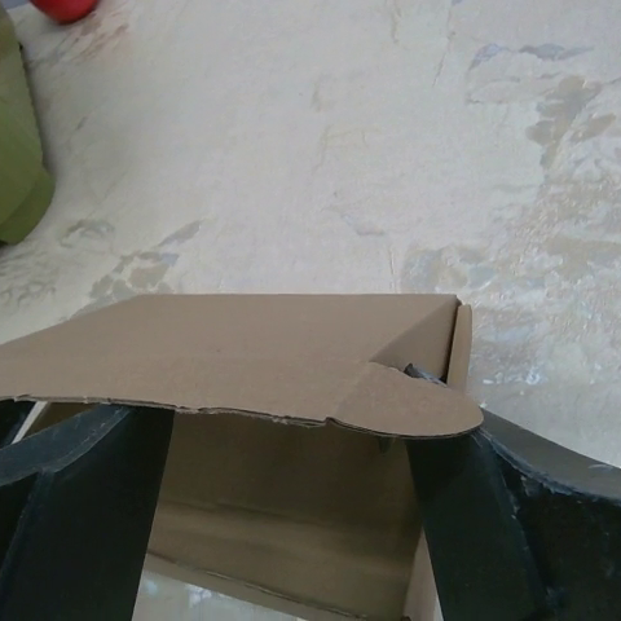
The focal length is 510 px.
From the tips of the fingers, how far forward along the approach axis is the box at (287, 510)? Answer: 6 millimeters in the pointing direction.
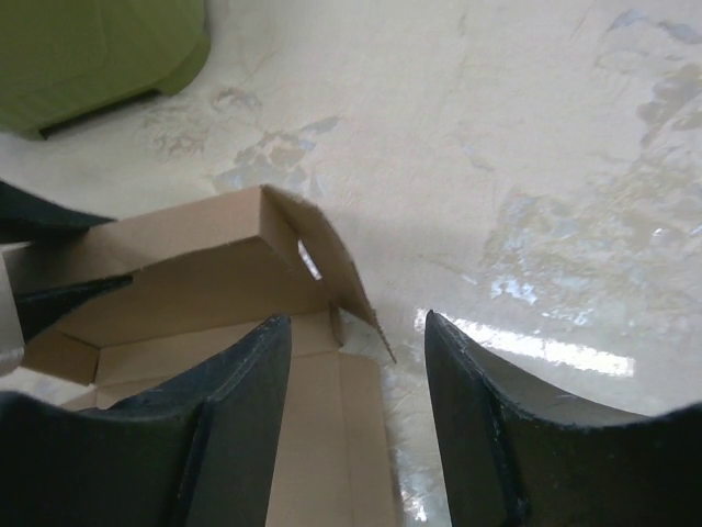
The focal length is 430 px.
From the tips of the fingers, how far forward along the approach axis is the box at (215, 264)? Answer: 55 millimeters in the pointing direction.
